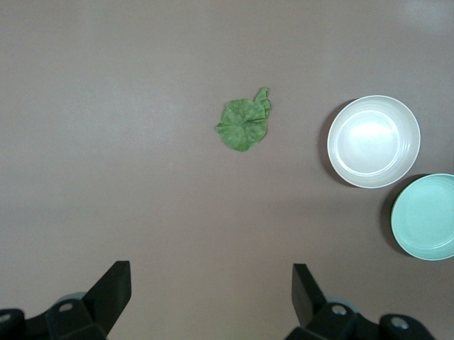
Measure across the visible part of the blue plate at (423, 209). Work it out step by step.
Physical size ≈ 18.6 cm
Opposite edges: (422, 177), (422, 258)
Apparent size = 258 - 177 = 81 px
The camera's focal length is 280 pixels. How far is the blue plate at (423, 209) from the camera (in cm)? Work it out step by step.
Distance = focal length × physical size / apparent size = 280 × 18.6 / 81 = 64.3 cm
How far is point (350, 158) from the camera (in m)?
0.60
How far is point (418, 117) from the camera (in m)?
0.60
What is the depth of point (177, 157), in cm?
61.6
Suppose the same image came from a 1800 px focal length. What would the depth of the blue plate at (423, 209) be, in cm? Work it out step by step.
Distance = focal length × physical size / apparent size = 1800 × 18.6 / 81 = 413.3 cm
